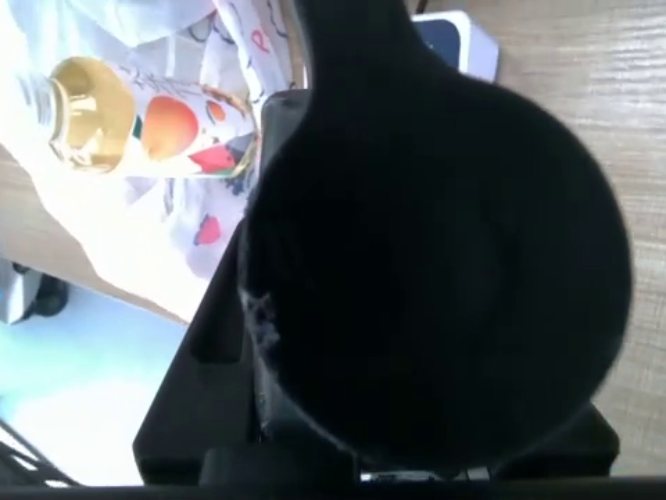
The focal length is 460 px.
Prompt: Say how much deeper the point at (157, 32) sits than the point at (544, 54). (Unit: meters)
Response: Approximately 0.125 m.

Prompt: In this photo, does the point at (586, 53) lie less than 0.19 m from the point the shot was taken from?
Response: no

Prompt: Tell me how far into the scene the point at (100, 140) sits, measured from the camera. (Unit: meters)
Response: Roughly 0.244 m from the viewpoint.

